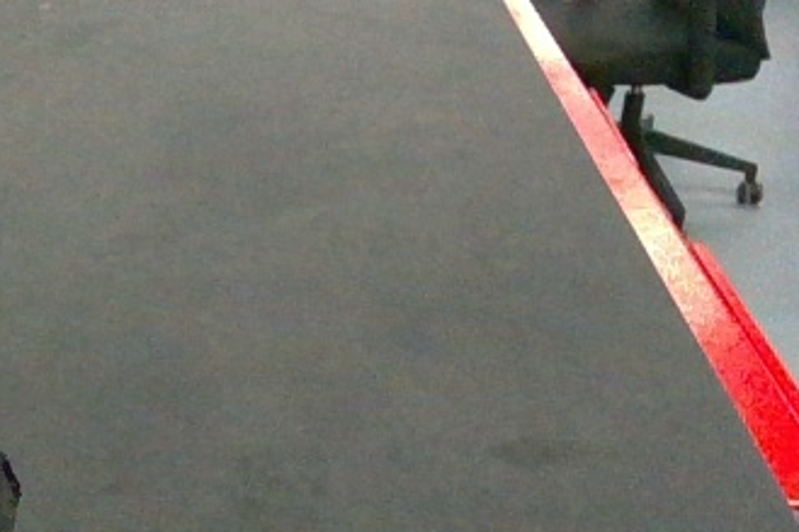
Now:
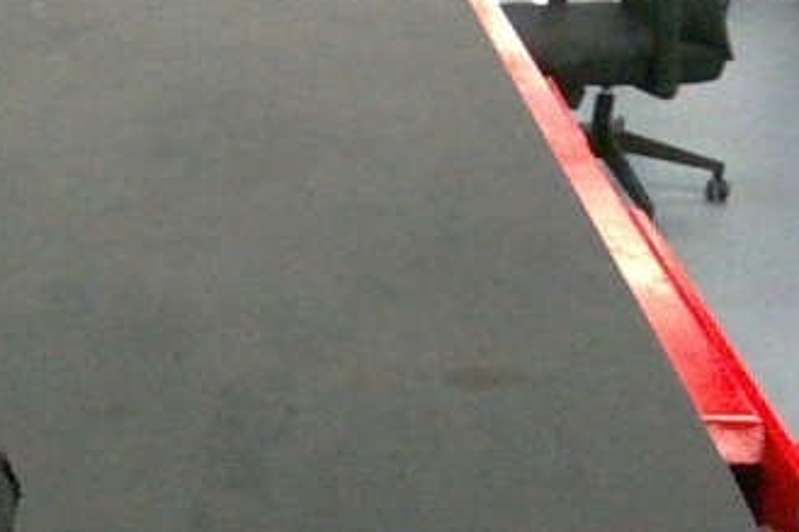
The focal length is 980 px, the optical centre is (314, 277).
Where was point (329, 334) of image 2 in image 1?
[359, 392]
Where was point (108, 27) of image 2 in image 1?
[120, 30]
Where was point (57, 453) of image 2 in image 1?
out of view
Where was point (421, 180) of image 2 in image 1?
[457, 207]
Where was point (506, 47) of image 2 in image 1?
[545, 55]
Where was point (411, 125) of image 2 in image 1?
[445, 142]
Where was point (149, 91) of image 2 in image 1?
[163, 101]
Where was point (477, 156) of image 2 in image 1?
[517, 179]
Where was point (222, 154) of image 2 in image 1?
[240, 174]
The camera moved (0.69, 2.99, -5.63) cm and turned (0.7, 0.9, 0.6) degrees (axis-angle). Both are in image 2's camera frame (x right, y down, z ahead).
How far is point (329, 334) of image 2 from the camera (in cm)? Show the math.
Same point in image 1: (359, 392)
Lens distortion: small
With the camera's turn undone = (359, 392) rotated by (-0.7, -0.9, -0.6) degrees = (345, 404)
Shift in y = 404 - 334 = 70 px
Pixels from centre = 404 - 277 = 127 px
Depth = (focal length * move down - pixels from centre * move ahead) / shift = (980 * 2.99 - 127 * (-5.63)) / 70 = (2930.2 - (-715.01)) / 70 = 3645.21 / 70 = 52.1 cm
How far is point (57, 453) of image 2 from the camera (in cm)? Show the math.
Same point in image 1: out of view, so can't triangulate
Depth ~ 43.4 cm
